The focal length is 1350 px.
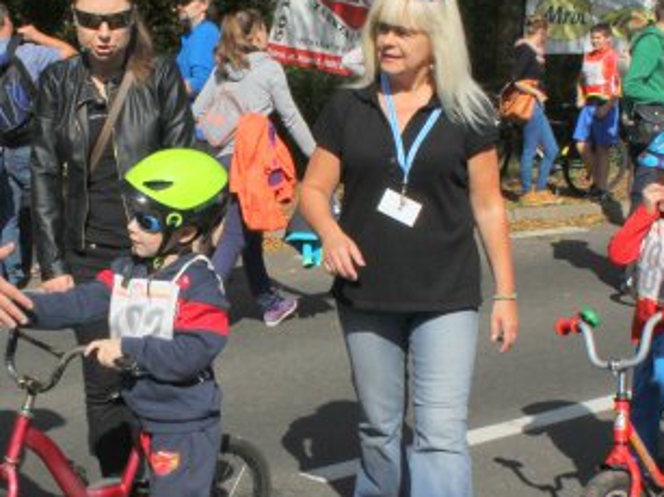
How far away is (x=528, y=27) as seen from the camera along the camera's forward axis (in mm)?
15158

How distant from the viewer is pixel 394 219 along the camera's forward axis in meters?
4.17

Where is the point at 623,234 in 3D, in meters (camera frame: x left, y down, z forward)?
(-1.04, -0.05, 4.93)

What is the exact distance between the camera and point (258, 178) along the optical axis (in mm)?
8160

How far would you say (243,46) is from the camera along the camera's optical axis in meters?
8.40

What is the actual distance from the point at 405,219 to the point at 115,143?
41.8 inches

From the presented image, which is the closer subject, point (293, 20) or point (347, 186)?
point (347, 186)

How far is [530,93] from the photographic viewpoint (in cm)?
1431

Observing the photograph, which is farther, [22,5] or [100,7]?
[22,5]

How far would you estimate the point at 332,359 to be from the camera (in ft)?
24.9

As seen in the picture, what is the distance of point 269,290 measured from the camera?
8.82 meters

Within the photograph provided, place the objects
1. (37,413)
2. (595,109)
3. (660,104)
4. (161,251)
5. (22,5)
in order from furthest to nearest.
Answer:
(22,5), (595,109), (660,104), (37,413), (161,251)

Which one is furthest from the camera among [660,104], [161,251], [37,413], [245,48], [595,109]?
[595,109]

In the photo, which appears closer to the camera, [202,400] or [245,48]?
[202,400]

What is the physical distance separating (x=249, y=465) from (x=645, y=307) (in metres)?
1.57

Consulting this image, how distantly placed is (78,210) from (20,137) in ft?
15.9

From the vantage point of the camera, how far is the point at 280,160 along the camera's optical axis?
8.31 m

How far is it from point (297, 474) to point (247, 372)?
68.7 inches

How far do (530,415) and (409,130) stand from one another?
278cm

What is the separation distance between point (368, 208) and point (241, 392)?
2852 millimetres

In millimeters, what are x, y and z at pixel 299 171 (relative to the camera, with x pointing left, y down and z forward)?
(380, -889, 15756)

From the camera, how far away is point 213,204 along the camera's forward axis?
3797mm

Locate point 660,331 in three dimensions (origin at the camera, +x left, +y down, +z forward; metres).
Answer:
(-1.15, 0.29, 4.81)
